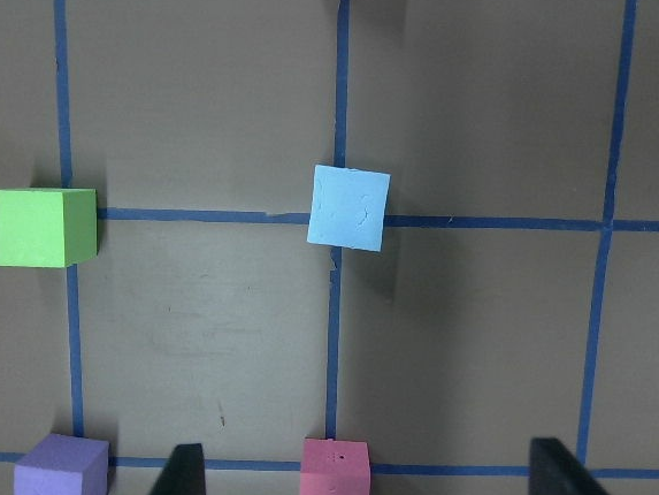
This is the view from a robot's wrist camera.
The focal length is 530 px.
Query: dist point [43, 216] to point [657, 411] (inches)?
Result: Somewhere around 22.5 inches.
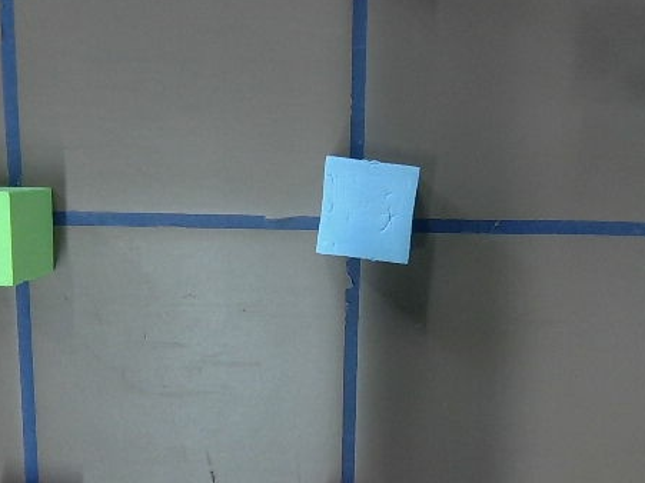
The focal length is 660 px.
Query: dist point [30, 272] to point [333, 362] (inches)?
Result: Somewhere around 8.6 inches.
